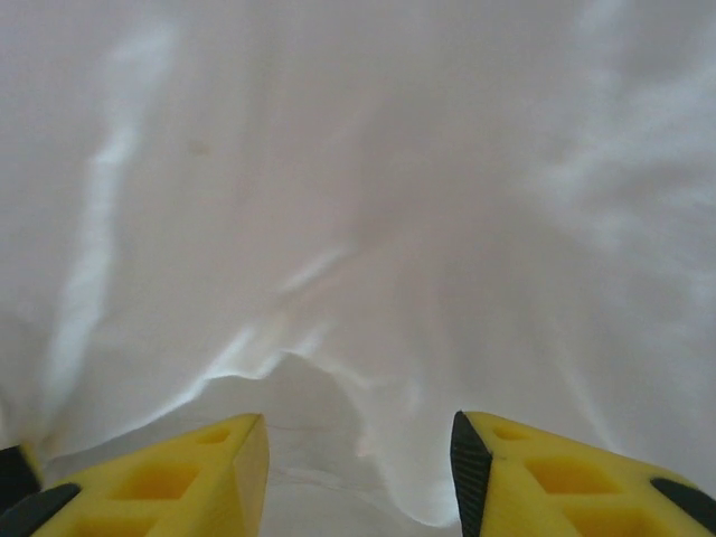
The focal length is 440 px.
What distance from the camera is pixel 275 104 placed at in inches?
7.95

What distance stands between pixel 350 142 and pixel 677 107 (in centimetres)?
11.9

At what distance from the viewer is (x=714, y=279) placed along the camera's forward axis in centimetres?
15.1

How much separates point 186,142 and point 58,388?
0.725 ft

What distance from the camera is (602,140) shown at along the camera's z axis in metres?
0.155

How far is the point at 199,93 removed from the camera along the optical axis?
0.217m

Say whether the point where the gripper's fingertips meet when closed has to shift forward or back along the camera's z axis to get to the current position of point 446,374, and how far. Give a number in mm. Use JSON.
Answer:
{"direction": "forward", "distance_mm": 104}

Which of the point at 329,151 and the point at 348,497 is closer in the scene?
the point at 329,151

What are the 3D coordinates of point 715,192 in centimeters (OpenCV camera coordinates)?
(12.1, -2.6, 14.6)

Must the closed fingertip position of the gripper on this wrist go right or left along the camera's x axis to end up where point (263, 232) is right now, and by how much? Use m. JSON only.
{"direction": "left", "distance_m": 0.046}

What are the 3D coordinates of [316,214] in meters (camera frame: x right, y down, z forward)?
(-0.017, -0.026, 0.206)

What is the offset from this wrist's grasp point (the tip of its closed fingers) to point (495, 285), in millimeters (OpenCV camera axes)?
(57, -29, 88)

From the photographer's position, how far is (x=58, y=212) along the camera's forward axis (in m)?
0.277

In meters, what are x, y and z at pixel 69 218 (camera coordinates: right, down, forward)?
(-0.178, -0.032, 0.274)

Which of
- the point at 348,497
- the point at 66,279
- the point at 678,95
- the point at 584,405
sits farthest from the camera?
the point at 66,279

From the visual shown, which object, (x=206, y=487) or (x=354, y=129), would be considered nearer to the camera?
(x=206, y=487)

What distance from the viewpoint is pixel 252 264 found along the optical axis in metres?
0.226

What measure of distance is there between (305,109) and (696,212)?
0.510 feet

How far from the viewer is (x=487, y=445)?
73 mm

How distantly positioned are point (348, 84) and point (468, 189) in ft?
0.223

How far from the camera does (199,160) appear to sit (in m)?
0.225

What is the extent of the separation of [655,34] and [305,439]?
23.0cm

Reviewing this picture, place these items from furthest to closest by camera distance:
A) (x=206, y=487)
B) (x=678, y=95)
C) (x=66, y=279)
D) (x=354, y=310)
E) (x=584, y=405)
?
(x=66, y=279)
(x=354, y=310)
(x=584, y=405)
(x=678, y=95)
(x=206, y=487)

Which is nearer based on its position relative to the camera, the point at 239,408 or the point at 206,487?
the point at 206,487

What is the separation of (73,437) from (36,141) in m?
0.213

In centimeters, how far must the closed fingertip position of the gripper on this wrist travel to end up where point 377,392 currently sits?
12.4

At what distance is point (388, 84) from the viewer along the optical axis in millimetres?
180
